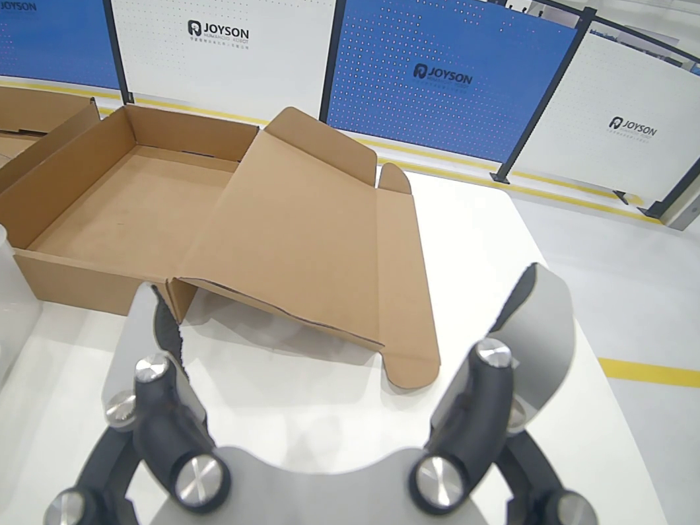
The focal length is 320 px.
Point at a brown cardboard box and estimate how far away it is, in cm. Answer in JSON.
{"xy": [152, 195], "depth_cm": 42.9}
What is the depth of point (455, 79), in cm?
209.5
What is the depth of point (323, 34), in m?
1.992
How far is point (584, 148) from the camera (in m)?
2.258
